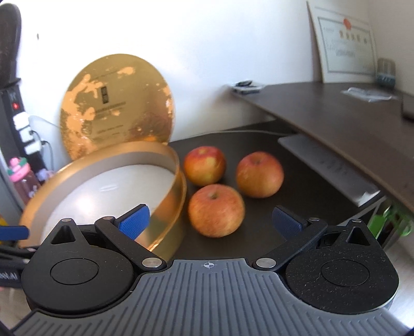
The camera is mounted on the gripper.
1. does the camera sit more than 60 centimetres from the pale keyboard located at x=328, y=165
nope
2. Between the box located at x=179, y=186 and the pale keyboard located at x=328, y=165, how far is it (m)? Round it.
Looks like 0.32 metres.
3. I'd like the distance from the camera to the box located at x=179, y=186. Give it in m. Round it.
0.28 metres or so.
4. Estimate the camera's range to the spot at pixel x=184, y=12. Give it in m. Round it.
0.44 metres, roughly.
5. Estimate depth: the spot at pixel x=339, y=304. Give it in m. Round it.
I'd estimate 0.03 metres.
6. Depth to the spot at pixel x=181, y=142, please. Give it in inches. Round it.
24 inches.
